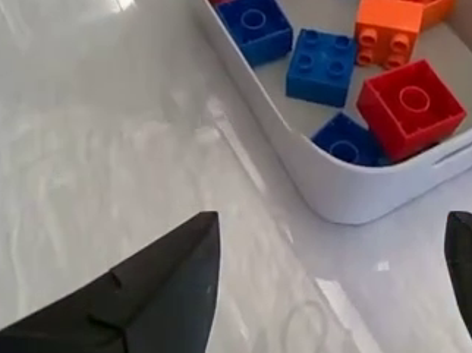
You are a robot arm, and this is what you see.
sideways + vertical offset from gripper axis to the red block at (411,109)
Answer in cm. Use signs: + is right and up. [4.1, 0.6]
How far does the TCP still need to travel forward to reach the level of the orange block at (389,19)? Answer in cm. 15.0
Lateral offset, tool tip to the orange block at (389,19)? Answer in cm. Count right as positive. 4.2
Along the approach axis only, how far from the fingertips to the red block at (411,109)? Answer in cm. 9.3
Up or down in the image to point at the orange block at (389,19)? up
